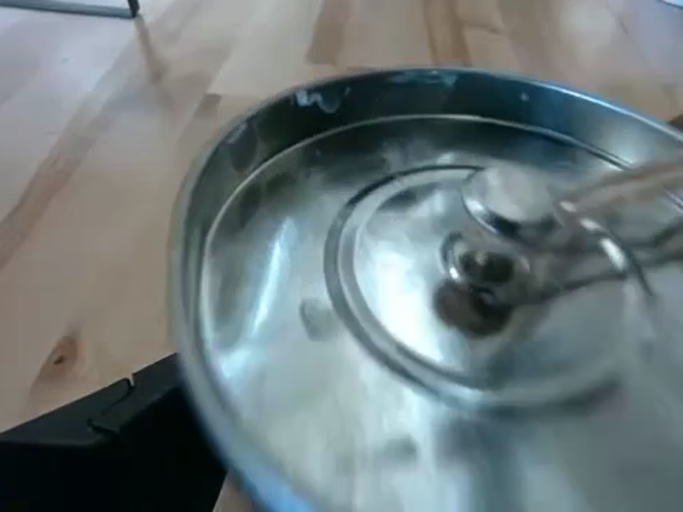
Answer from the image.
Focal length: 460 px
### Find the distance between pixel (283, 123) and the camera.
roughly 10.0 centimetres

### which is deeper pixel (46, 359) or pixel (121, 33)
pixel (121, 33)

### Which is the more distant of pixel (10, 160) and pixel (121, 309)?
pixel (10, 160)

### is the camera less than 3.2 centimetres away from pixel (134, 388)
nope

